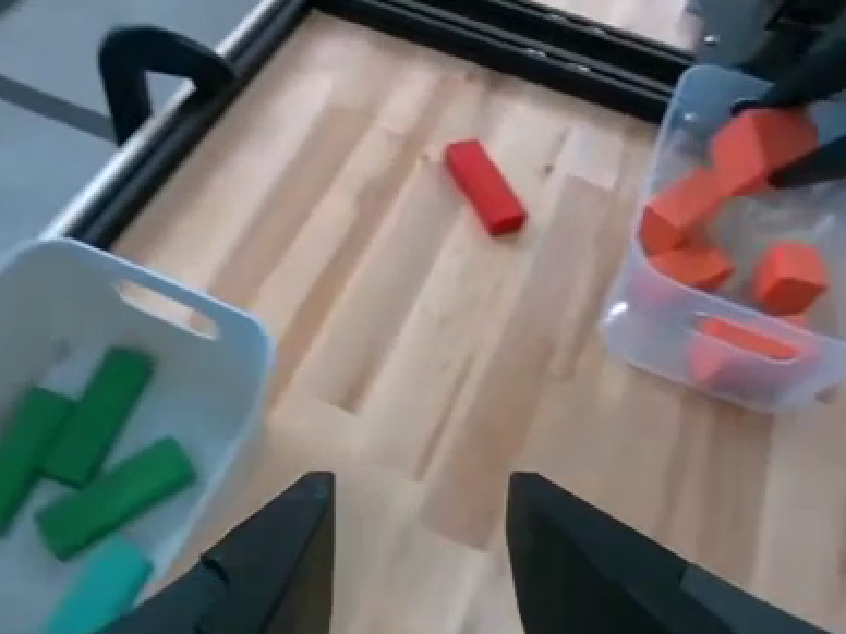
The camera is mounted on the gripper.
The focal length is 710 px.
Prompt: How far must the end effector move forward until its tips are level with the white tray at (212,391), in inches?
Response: Approx. 10.2 inches.

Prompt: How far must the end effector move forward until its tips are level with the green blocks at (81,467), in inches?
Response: Approx. 8.5 inches.

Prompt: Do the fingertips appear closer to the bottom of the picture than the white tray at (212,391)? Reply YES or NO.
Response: YES.

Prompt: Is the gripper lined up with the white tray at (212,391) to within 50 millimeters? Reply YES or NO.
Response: NO.

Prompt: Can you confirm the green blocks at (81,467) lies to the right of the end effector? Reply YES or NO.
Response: NO.

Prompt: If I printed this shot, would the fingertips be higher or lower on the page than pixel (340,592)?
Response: Higher.

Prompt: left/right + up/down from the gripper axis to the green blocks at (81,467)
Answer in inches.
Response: 6.0 inches left, 4.0 inches down.

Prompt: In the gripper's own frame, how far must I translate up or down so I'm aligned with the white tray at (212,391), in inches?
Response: 3.0 inches down.

